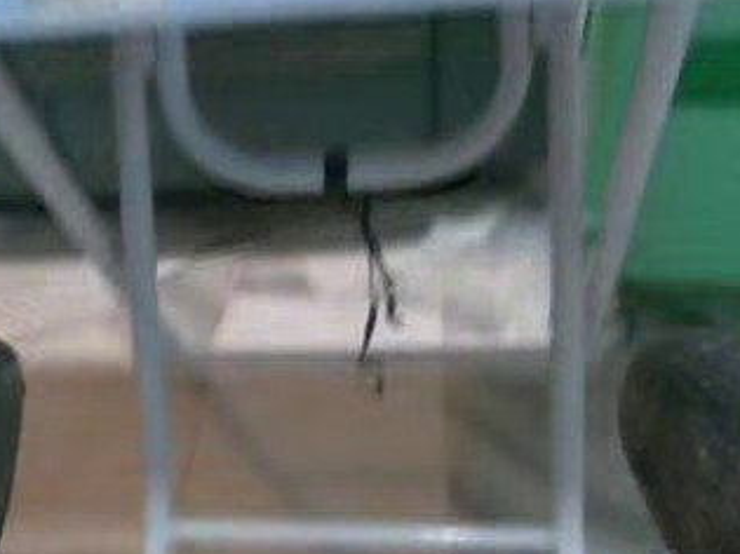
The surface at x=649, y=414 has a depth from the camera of 101 mm.
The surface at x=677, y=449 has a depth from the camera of 95 mm.
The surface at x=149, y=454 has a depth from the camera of 774 mm.
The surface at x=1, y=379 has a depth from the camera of 90 mm.
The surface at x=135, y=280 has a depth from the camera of 749 mm.
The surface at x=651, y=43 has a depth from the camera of 602 mm.
